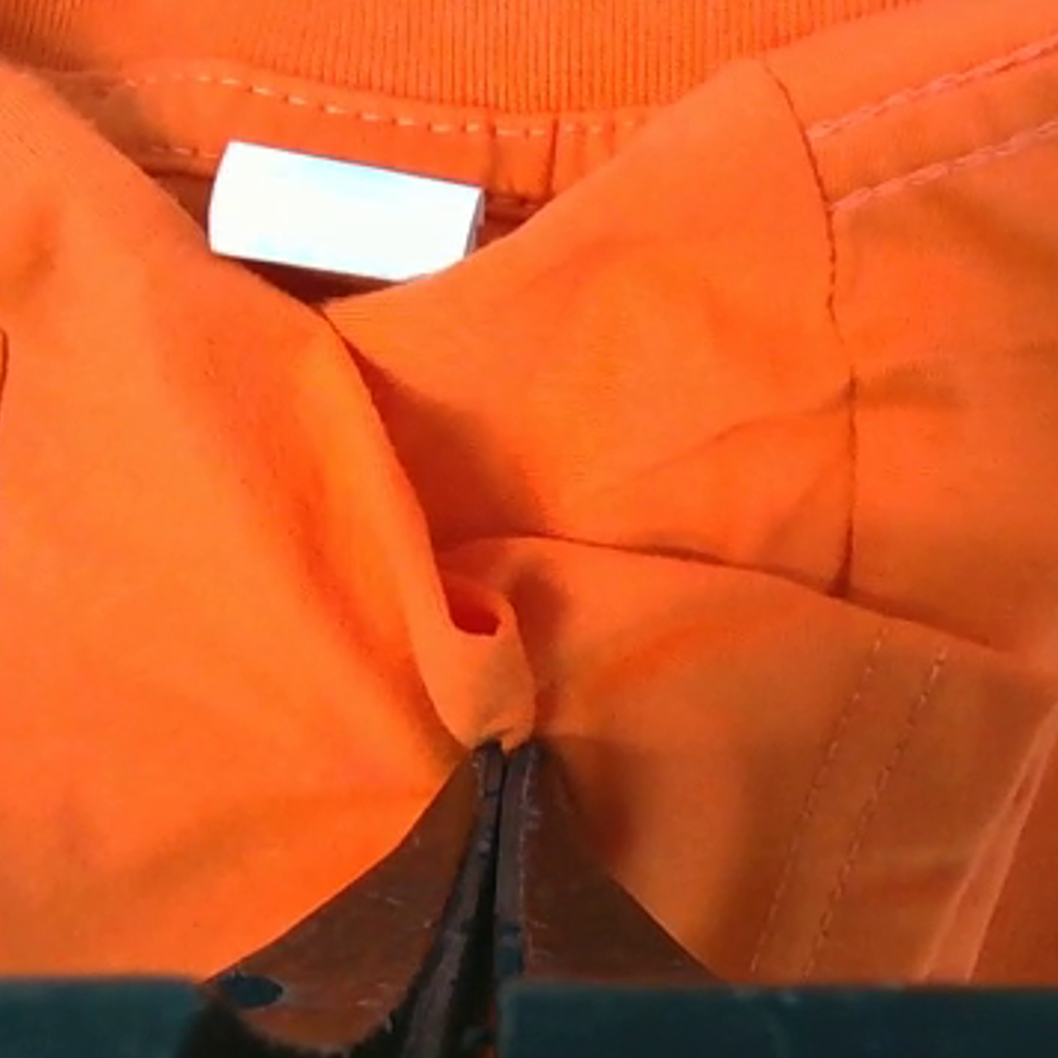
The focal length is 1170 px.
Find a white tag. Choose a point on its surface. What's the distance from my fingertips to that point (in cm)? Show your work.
Where the fingertips would meet: at (508, 781), depth ~ 14.9 cm
White tag: at (283, 209), depth ~ 12.8 cm
Forward = object depth - fingertip depth = 12.8 - 14.9 = -2.1 cm
Right of the fingertips ~ -2.4 cm
Down from the fingertips ~ -6.5 cm
Distance = sqrt(forward**2 + right**2 + down**2) = sqrt((-2.1)**2 + (-2.4)**2 + (-6.5)**2) = 7.2 cm
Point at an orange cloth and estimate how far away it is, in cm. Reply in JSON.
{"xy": [925, 450], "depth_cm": 12.8}
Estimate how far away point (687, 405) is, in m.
0.128
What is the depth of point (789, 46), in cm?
11.8
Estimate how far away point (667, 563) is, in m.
0.131
